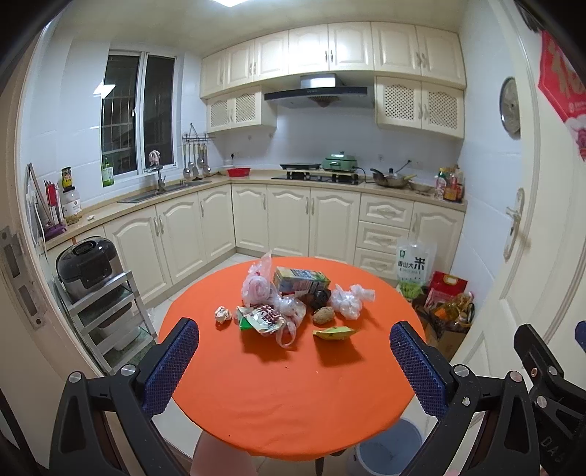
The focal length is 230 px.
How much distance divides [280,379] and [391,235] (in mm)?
1489

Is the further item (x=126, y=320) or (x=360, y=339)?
(x=126, y=320)

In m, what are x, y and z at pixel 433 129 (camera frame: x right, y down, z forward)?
(1.063, -0.962, 1.286)

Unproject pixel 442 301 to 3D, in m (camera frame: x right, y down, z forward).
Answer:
(0.905, 0.273, 1.151)

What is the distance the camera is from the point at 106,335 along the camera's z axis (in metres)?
0.609

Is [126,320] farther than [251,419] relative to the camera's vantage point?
Yes

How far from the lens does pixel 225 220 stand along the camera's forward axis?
2.004m

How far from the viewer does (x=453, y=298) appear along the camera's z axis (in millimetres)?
995

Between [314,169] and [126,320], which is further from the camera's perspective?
[314,169]

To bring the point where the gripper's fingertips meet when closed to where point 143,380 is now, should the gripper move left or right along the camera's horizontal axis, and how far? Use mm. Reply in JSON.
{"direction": "left", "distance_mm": 55}

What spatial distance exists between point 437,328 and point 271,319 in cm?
100.1

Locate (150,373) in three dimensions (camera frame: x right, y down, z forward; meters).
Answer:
(-0.054, 0.045, 0.066)

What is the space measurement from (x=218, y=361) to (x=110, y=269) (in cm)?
59.6

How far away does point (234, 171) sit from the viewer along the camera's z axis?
6.905 feet

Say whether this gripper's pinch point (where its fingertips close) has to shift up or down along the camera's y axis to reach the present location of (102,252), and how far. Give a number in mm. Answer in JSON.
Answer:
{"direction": "up", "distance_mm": 48}

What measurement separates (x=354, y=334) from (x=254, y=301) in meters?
0.204

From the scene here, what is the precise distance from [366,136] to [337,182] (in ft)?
2.115

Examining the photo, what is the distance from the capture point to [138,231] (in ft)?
3.998

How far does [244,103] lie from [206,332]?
7.189 ft

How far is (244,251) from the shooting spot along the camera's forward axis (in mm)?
2211

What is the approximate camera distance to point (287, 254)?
202.6 cm

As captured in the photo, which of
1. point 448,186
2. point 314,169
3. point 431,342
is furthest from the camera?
point 314,169

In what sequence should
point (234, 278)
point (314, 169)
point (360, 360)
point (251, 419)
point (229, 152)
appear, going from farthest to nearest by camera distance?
point (229, 152)
point (314, 169)
point (234, 278)
point (360, 360)
point (251, 419)

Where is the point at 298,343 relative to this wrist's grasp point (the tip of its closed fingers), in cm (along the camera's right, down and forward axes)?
(1.0, 12.0, 25.6)

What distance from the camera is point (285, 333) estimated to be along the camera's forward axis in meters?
0.381

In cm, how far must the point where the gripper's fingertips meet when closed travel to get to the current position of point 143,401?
9.3

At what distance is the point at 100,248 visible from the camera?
583mm
